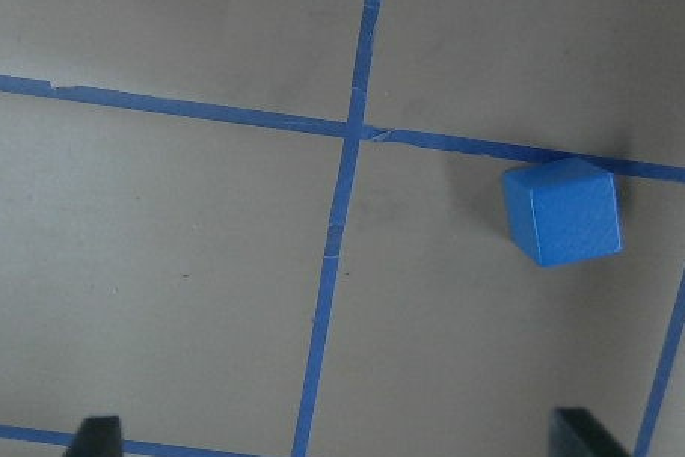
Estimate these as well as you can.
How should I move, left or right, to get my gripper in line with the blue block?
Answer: right
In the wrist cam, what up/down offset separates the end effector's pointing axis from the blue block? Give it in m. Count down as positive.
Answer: -0.013
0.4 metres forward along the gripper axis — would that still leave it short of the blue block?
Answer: nope
